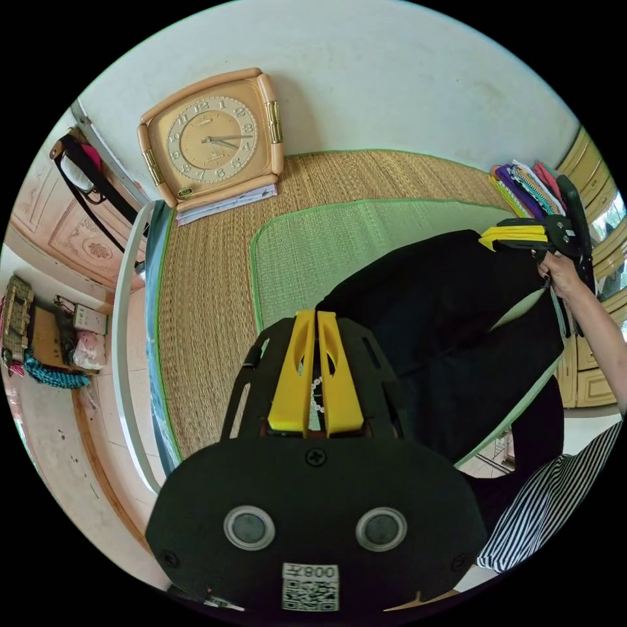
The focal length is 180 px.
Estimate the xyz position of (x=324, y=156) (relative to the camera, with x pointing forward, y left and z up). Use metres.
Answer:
(0.462, -0.025, 0.542)

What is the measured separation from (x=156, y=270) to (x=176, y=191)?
0.248m

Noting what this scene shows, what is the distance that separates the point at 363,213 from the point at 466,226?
348mm

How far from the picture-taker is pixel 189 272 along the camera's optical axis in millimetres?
404

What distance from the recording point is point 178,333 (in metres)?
0.377

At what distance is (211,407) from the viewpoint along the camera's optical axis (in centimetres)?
34.6

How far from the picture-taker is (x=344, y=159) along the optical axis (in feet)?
1.500

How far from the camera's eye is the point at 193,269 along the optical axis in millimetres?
404

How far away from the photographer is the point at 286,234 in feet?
1.348

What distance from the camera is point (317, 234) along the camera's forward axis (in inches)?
16.11

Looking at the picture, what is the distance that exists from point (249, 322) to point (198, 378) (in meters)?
0.182

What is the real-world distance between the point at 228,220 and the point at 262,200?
0.111 m

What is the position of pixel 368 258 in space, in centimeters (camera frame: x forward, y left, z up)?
(39.5, -11.7, 14.0)

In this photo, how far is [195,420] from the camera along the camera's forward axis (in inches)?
13.41

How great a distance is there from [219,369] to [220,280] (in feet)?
0.681

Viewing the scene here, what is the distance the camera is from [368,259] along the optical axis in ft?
1.294

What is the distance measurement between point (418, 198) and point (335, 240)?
1.051 feet

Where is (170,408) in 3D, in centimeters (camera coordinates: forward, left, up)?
(34.3, 37.3, -22.4)
